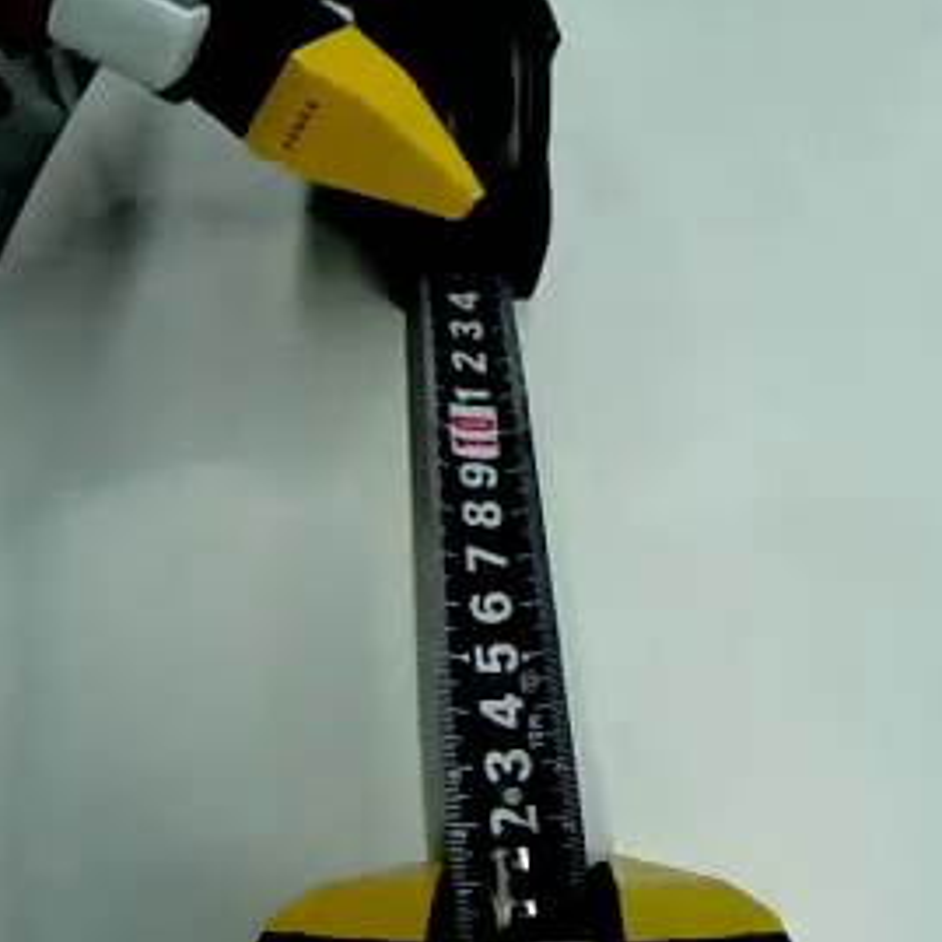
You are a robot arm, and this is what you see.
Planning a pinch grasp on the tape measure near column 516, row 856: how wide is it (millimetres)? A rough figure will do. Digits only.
23

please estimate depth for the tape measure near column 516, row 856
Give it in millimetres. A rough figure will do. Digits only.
112

